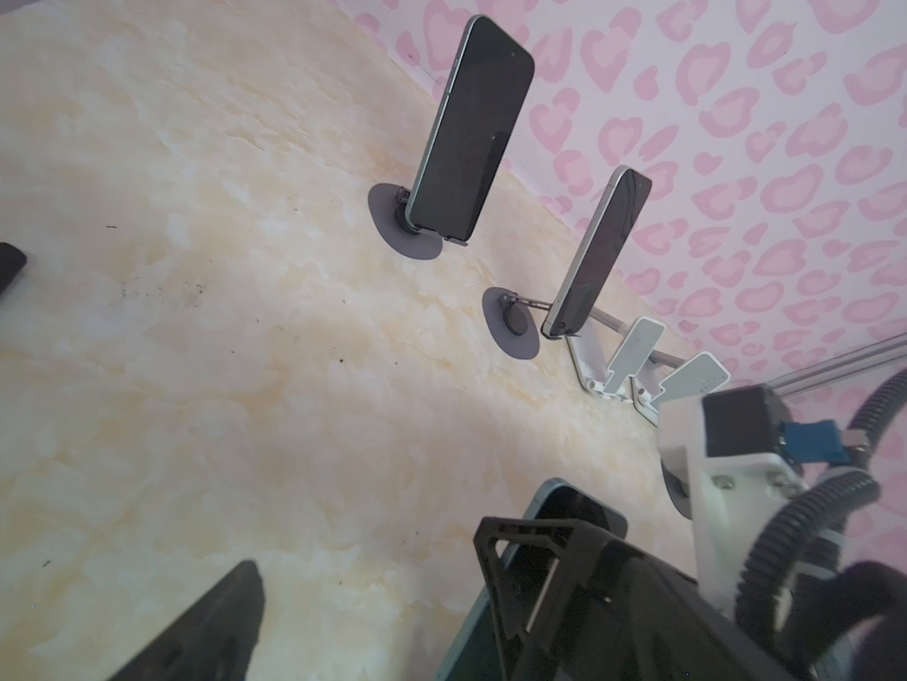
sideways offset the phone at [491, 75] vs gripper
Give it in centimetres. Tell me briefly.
Around 3.3 cm to the right.
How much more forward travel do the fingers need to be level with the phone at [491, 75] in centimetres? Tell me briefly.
30.1 cm along the approach axis.
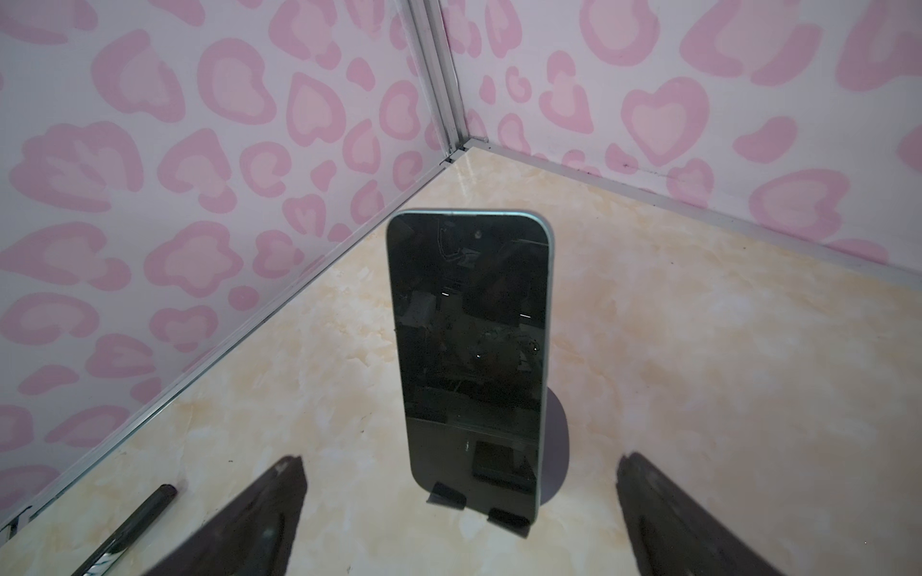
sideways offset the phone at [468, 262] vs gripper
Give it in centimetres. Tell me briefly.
Around 0.3 cm to the right.
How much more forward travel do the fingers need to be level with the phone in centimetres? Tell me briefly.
5.6 cm along the approach axis.
